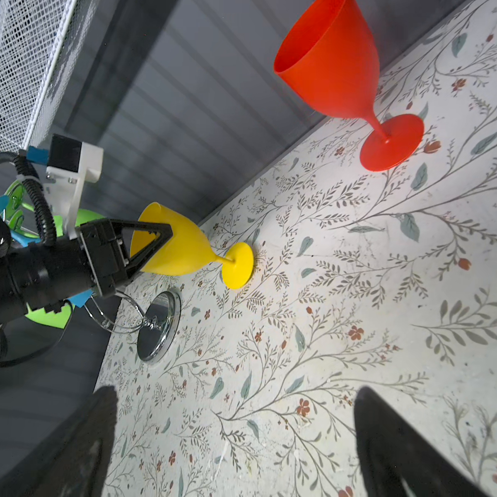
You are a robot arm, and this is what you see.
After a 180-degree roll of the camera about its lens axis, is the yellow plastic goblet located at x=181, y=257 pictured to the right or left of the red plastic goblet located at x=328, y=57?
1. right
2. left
1
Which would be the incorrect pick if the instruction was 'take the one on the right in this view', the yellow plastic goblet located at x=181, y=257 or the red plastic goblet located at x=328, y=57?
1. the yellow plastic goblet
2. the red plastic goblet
1
